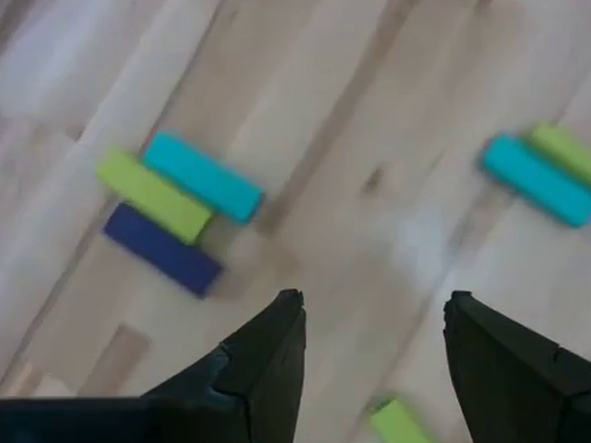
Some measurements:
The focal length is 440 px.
How do I reposition the tool tip sideways and up or down so it's aimed at the cyan block near (173,157)? A rough figure will do. Reply in plain English.

To point right at the cyan block near (173,157), I need to shift 11cm to the left and 1cm up.

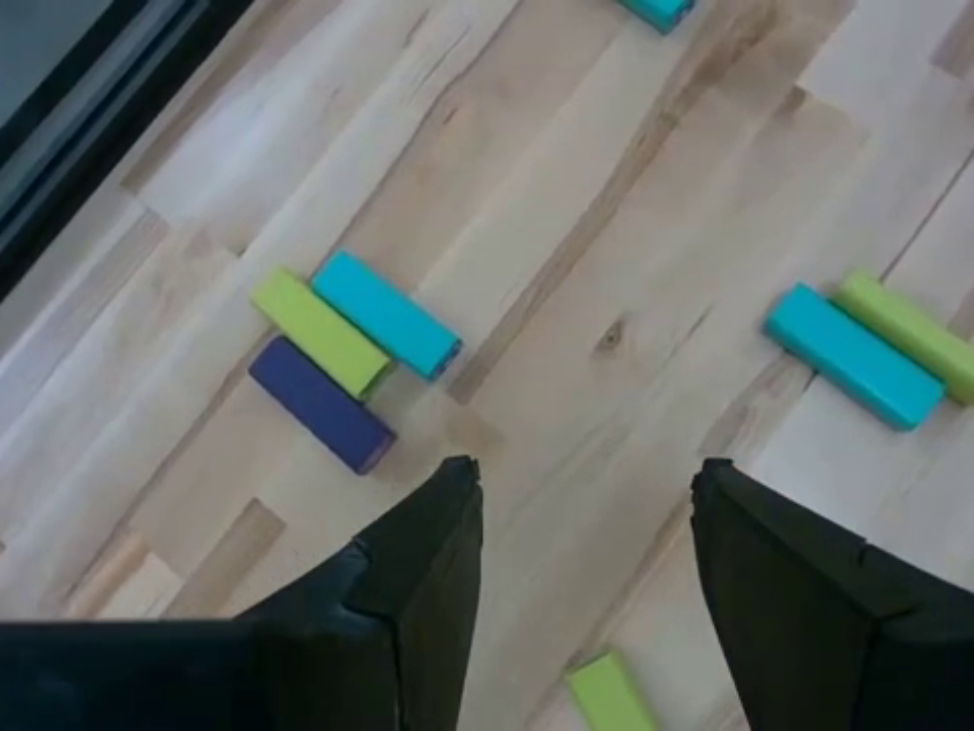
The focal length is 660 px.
How do I reposition the tool tip sideways and up or down so it's aimed at the yellow-green bar near (601,687)? A rough figure will do. Reply in plain English.

To point right at the yellow-green bar near (601,687), I need to shift 2cm to the right and 16cm down.

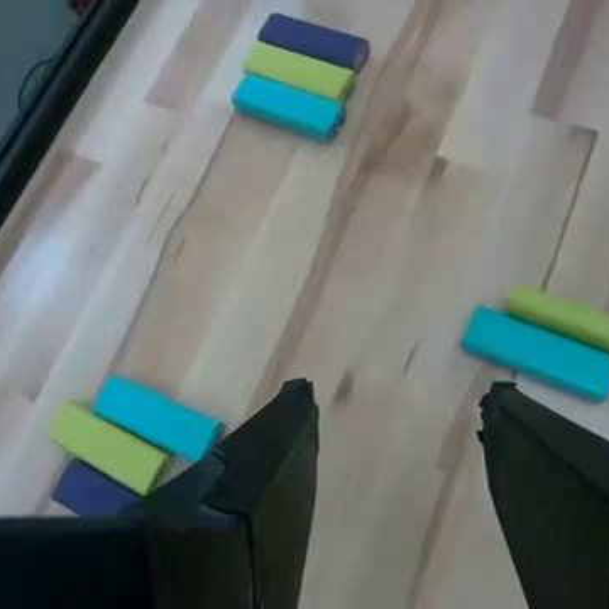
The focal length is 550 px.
How do I reposition the tool tip sideways and up or down so it's aimed at the dark purple block near (288,32)? A rough figure will do. Reply in plain English.

To point right at the dark purple block near (288,32), I need to shift 5cm to the left and 11cm up.

